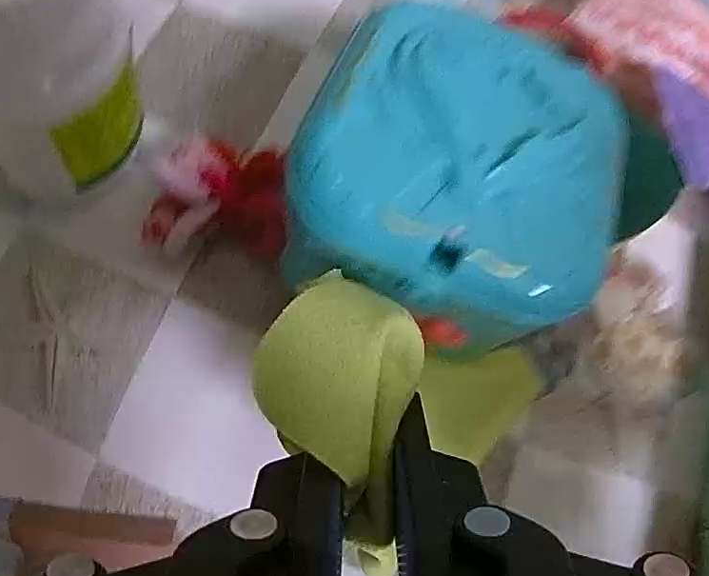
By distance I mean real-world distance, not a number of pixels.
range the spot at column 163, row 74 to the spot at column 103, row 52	78 mm
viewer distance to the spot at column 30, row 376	176 mm
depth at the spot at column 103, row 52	149 mm
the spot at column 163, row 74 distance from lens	223 mm
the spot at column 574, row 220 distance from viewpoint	133 mm
